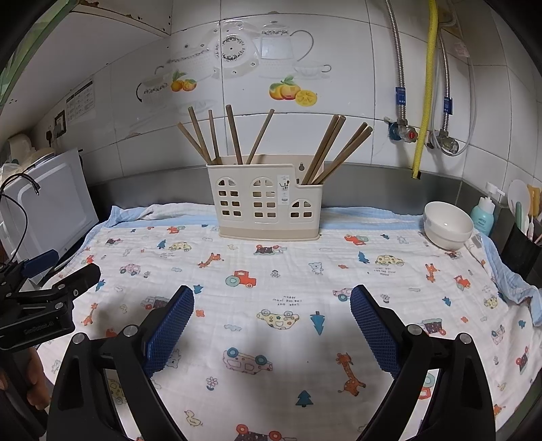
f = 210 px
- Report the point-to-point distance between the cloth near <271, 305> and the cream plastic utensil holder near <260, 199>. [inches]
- Straight line: 6.7 inches.
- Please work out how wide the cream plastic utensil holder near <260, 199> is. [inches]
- roughly 7.3 inches
